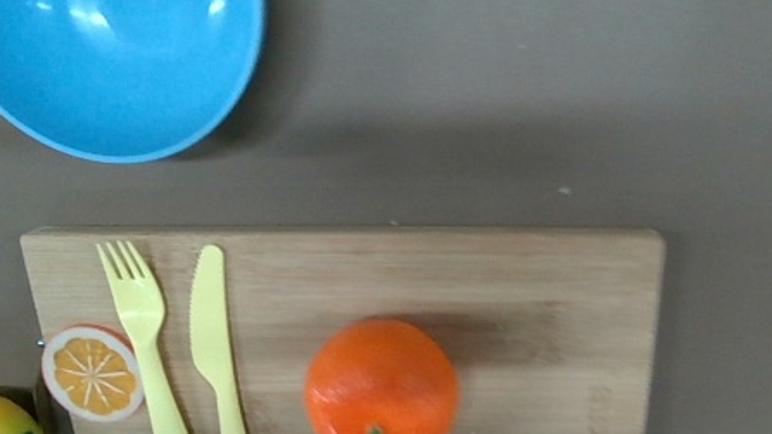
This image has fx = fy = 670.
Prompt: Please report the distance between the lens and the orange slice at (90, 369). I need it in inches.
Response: It's about 14.3 inches away.

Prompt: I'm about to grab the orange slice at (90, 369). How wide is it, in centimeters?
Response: 5.4 centimeters or so.

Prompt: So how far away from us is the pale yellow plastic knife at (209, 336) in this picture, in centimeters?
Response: Around 35.4 centimeters.

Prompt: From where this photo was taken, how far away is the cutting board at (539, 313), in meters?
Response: Approximately 0.347 meters.

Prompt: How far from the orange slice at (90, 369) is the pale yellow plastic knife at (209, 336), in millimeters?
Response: Roughly 72 millimeters in a straight line.

